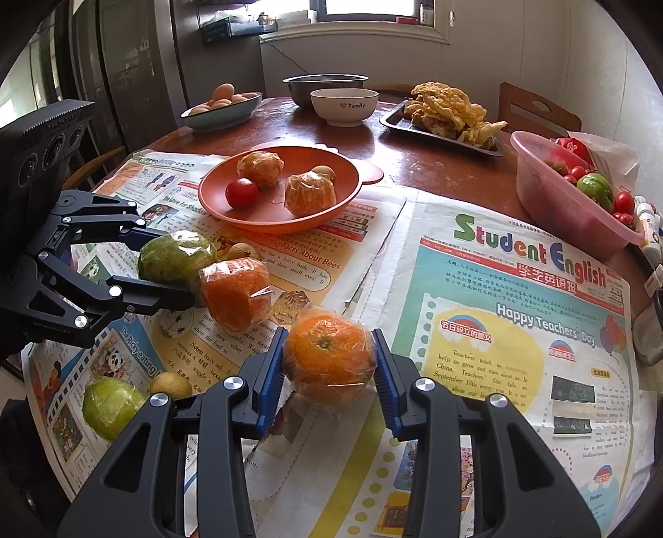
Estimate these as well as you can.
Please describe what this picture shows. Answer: A black robotic gripper holds a plastic-wrapped orange fruit above a table spread with newspapers, with other produce, bowls and a tray of fried-looking food around it, while another black robotic arm is visible on the left.
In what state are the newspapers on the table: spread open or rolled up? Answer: The newspapers are spread open.
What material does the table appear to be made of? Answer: The table appears to be made of wood.
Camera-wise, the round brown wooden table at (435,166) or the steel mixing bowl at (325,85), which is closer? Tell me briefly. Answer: The round brown wooden table, it seems.
